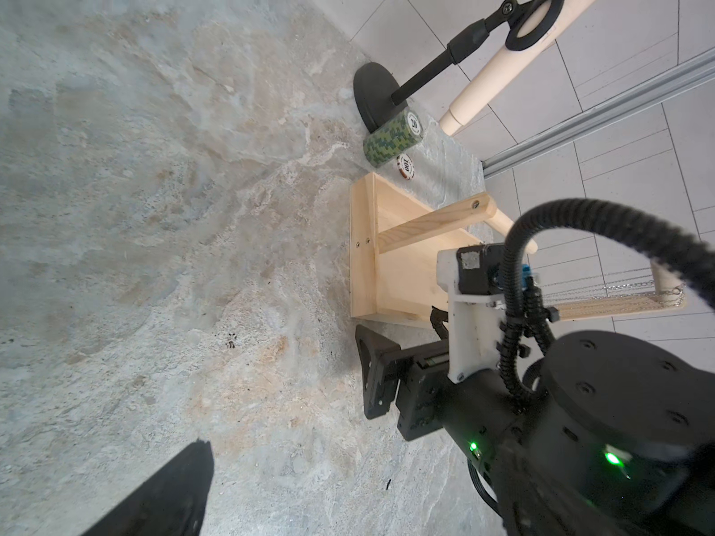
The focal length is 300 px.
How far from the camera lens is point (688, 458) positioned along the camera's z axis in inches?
4.40

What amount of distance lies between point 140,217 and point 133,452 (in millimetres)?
138

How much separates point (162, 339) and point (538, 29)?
16.10 inches

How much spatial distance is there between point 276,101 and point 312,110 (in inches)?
1.82

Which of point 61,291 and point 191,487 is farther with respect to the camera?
point 61,291

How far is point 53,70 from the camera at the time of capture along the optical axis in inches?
7.25

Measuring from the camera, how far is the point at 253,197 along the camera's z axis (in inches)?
10.42

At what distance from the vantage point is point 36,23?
0.183 meters

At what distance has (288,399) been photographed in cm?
24.9

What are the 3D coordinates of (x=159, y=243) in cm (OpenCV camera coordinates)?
(-13.7, -1.6, 20.5)

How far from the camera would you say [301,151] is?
1.031 ft

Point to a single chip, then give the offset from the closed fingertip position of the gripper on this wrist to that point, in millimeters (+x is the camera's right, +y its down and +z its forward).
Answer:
[404, 165], offset (70, -194, 357)

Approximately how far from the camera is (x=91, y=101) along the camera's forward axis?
7.67 inches

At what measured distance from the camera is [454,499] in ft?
1.251

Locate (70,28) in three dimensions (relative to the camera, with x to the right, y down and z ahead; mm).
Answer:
(-184, -144, 195)

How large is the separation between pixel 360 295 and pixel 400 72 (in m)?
0.384

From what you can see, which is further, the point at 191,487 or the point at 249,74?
the point at 249,74

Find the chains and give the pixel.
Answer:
(630, 283)

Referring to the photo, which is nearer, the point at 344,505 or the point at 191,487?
the point at 191,487
